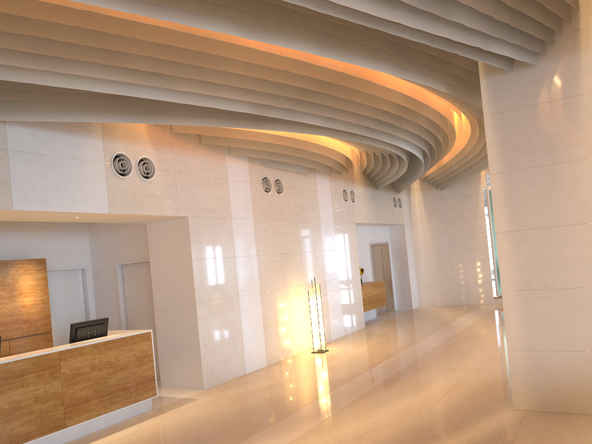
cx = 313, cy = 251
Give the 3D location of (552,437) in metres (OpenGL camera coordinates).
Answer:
(2.12, -1.65, -4.56)

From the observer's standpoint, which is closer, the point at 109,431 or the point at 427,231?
the point at 109,431

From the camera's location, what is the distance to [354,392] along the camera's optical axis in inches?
263

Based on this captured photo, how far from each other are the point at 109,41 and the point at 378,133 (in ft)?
14.3

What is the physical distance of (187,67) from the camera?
5027mm

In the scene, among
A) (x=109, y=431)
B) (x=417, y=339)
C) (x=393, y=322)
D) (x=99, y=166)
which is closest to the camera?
(x=109, y=431)

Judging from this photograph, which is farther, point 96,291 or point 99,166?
point 96,291

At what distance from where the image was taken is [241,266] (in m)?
8.64

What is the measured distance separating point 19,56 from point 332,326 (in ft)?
26.8

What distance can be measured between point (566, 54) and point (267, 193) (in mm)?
5632

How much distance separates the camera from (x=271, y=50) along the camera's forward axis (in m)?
5.23

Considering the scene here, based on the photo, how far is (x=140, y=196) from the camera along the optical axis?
6.91 m

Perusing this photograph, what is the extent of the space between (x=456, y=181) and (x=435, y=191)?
152 cm

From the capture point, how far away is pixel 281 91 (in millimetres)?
5823

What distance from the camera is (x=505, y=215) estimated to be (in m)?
5.38

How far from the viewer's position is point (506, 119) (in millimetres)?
5345

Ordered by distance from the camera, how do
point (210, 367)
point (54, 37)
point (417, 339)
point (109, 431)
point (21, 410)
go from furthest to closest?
1. point (417, 339)
2. point (210, 367)
3. point (109, 431)
4. point (21, 410)
5. point (54, 37)

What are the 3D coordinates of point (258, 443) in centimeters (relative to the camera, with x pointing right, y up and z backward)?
(-56, -192, -512)

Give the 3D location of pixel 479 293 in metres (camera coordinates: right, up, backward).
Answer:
(4.91, -1.25, -15.18)

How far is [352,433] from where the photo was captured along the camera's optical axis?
5140 mm

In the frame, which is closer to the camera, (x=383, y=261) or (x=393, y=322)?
(x=393, y=322)

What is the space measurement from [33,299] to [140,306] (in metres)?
1.60

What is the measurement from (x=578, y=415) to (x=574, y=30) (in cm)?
378
